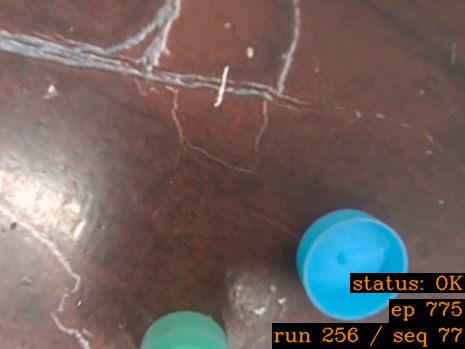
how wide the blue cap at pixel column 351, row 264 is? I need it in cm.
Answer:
About 2.8 cm
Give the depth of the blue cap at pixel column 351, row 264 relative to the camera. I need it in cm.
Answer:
About 10.7 cm
